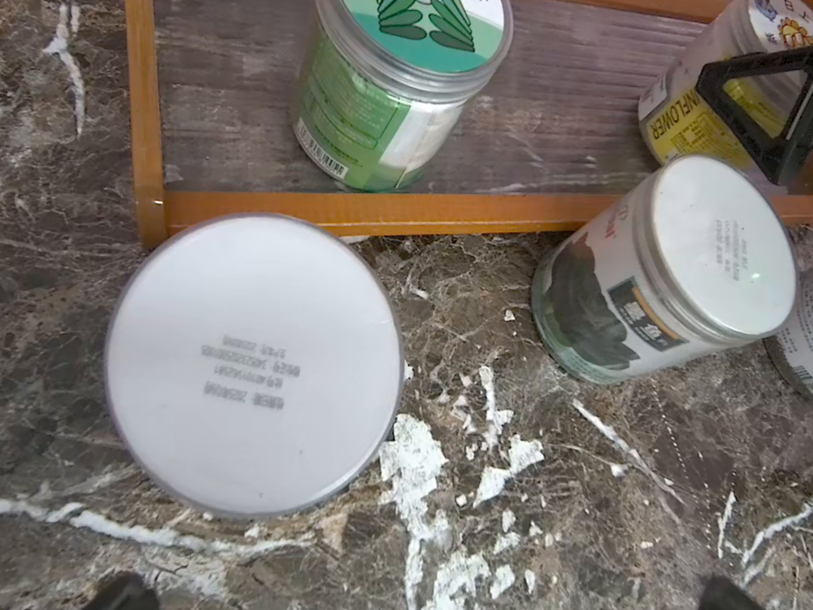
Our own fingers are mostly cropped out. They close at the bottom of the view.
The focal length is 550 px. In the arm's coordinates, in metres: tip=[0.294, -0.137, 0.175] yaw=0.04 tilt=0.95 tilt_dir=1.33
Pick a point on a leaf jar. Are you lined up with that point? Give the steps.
Leaf jar: at (414, 6)
Going straight down, the gripper lands at: (283, 577)
Gap right in the picture ~ 0.015 m
Gap up in the picture ~ 0.194 m
Picture right, in the arm's axes = (cos(yaw), sin(yaw)) = (cos(0.04), sin(0.04)) = (0.999, 0.040)
Picture up, in the arm's axes = (-sin(yaw), cos(yaw)) = (-0.040, 0.999)
Move = gap right * picture right + gap up * picture up = 0.015 * (0.999, 0.040) + 0.194 * (-0.040, 0.999) = (0.007, 0.194) m
Target = tip + move = (0.294, -0.137) + (0.007, 0.194) = (0.301, 0.057) m
Distance to move = sqrt(0.007**2 + 0.194**2) = 0.194 m
Lined up (within 0.02 m)? 0.194 >= 0.02, so no
